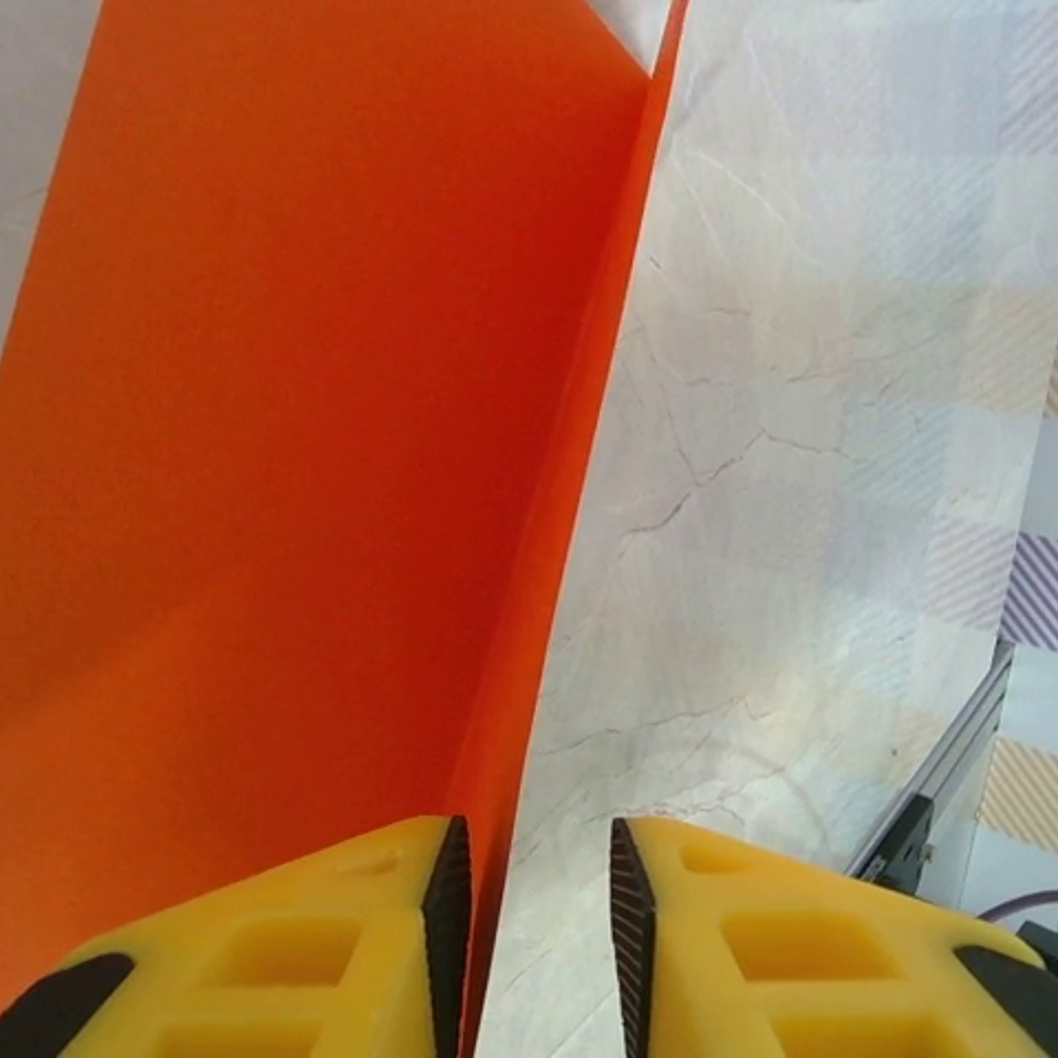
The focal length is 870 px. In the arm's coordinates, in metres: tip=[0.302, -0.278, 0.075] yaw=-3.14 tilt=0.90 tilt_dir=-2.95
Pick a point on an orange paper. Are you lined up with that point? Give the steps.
Orange paper: at (243, 607)
Where the gripper would land if lowered straight down: (235, 699)
Error right in the image: about 0.003 m
Error up in the image: about 0.014 m
Image right, in the arm's axes = (cos(yaw), sin(yaw)) = (cos(-3.14), sin(-3.14)) = (-1.000, -0.002)
Image up, in the arm's axes = (-sin(yaw), cos(yaw)) = (0.002, -1.000)
Move = error right * image right + error up * image up = 0.003 * (-1.000, -0.002) + 0.014 * (0.002, -1.000) = (-0.003, -0.014) m
New position = tip + move = (0.302, -0.278) + (-0.003, -0.014) = (0.299, -0.292) m
Length of the move = sqrt((-0.003)^2 + (-0.014)^2) = 0.014 m
Lined up (within 0.02 m)? 0.014 < 0.02, so yes
